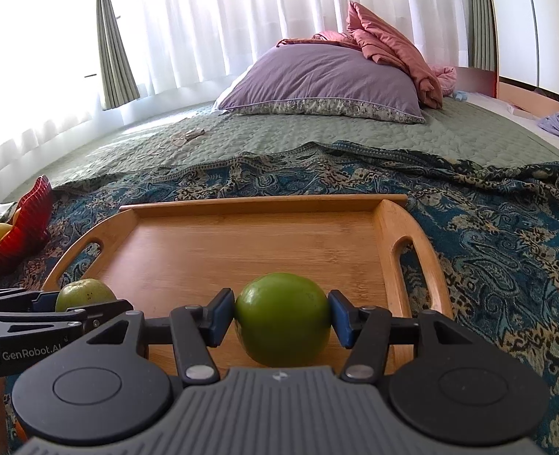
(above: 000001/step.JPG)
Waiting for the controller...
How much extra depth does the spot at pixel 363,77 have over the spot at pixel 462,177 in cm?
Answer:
about 36.7 cm
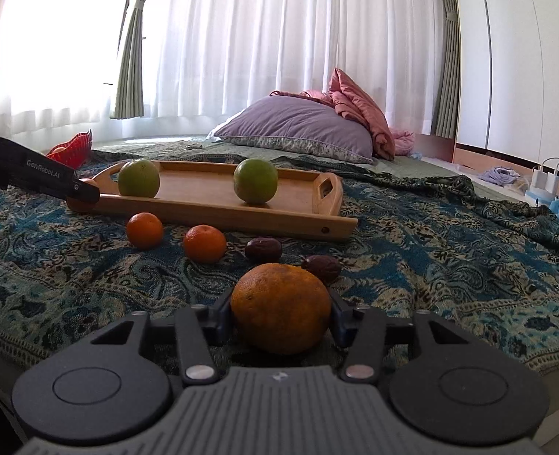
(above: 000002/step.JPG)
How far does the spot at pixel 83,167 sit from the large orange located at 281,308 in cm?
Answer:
about 75.5 cm
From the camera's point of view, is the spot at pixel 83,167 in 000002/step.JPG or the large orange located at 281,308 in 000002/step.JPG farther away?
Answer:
the spot at pixel 83,167 in 000002/step.JPG
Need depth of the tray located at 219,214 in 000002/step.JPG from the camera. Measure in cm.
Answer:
about 28.0 cm
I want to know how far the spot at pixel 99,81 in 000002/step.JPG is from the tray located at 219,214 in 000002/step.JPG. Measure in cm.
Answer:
about 182.9 cm
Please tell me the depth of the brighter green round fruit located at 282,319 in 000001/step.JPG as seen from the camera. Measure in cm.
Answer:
about 11.4 cm
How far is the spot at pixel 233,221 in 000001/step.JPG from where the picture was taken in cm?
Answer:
about 31.1 cm
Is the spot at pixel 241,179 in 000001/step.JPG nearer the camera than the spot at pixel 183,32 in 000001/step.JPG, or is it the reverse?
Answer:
the spot at pixel 241,179 in 000001/step.JPG
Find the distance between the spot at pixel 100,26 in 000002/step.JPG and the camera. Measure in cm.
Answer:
about 119.4 cm
